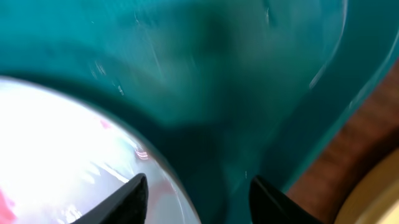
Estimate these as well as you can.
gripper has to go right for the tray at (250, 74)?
Yes
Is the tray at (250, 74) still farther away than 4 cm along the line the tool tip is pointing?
No
